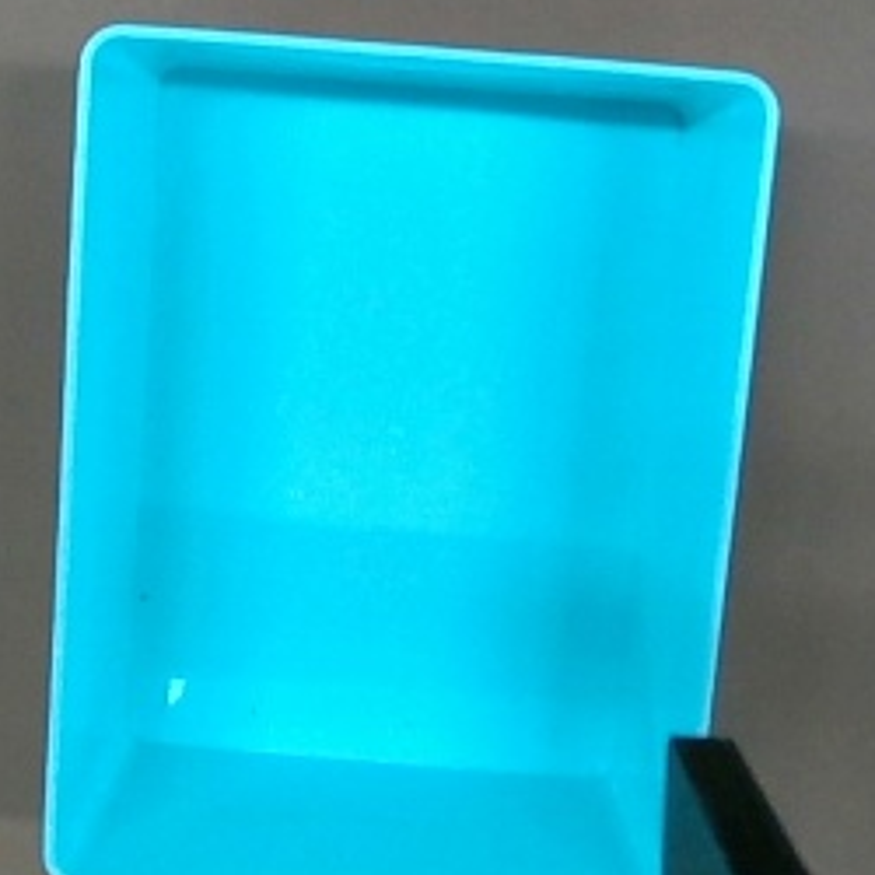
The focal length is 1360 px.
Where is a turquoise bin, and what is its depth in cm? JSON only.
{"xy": [411, 316], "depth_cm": 57.9}
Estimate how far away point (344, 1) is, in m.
0.565
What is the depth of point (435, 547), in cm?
59.0
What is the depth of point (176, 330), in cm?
58.1
